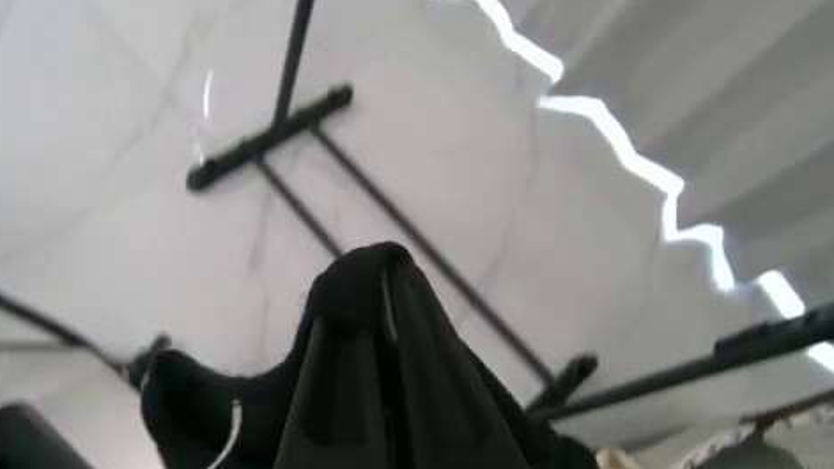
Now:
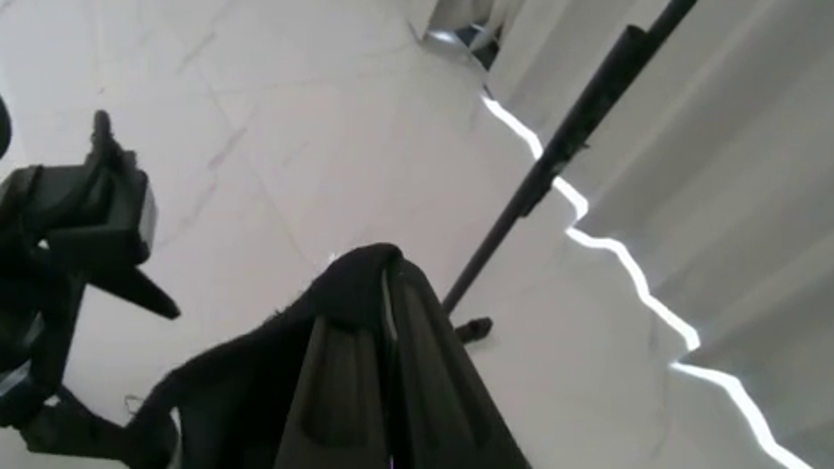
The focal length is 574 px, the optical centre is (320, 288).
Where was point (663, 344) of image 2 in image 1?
[529, 84]
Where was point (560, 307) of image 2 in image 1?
[423, 63]
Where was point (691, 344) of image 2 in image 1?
[555, 76]
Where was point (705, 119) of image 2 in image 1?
out of view
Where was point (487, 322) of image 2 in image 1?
[348, 90]
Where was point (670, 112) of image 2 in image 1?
out of view
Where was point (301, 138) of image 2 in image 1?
out of view
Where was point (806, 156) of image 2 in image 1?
out of view
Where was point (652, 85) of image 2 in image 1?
out of view
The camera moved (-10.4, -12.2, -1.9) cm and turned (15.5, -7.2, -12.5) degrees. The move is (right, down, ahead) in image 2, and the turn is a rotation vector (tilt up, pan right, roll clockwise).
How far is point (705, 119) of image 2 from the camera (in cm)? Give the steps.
In image 1: out of view, so can't triangulate
Depth ≈ 122.6 cm
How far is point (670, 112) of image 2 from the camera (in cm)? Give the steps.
In image 1: out of view, so can't triangulate
Depth ≈ 127.8 cm
